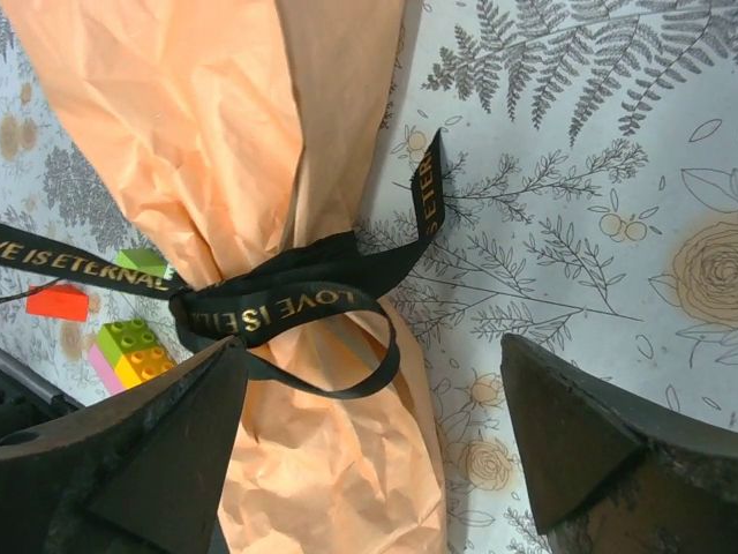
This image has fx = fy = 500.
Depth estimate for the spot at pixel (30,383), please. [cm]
51.1 cm, roughly.
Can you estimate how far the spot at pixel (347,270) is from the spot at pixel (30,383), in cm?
~46.0 cm
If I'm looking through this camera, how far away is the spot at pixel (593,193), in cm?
Roughly 21.9 cm.
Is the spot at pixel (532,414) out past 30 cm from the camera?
No
